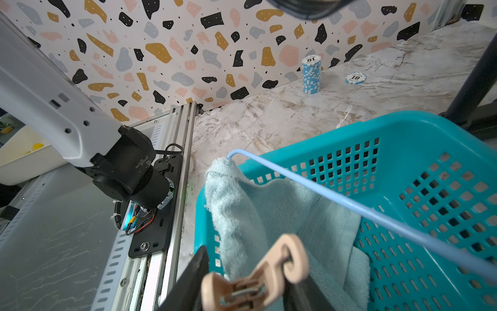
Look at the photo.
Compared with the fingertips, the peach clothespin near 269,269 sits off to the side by 0.9 cm to the right.
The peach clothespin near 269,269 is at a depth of 6.6 cm.
